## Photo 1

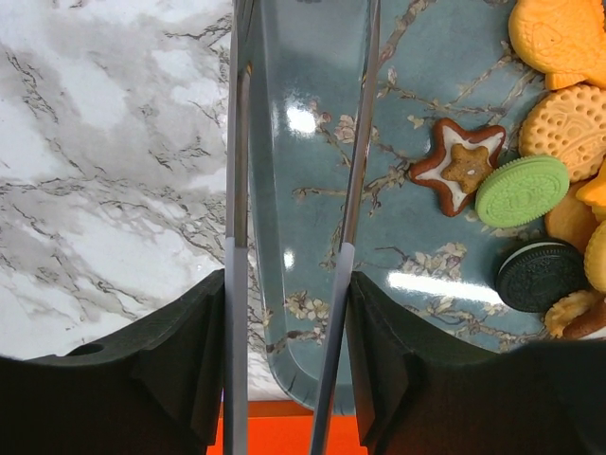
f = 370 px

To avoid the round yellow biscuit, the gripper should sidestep left.
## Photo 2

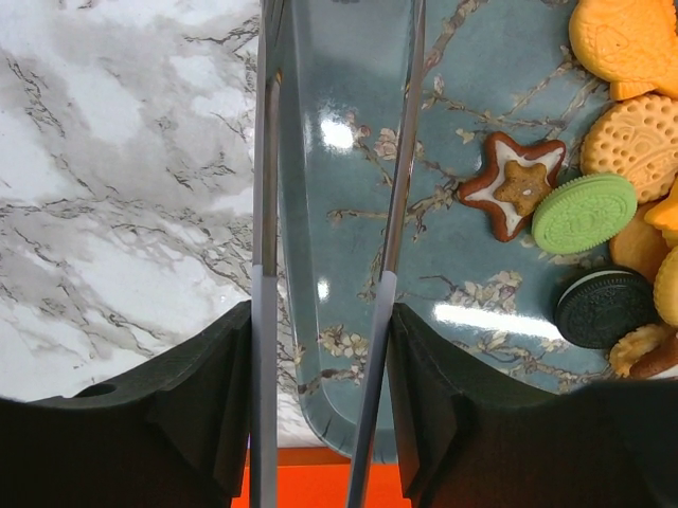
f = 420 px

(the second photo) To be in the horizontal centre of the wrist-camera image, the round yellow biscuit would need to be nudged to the left.
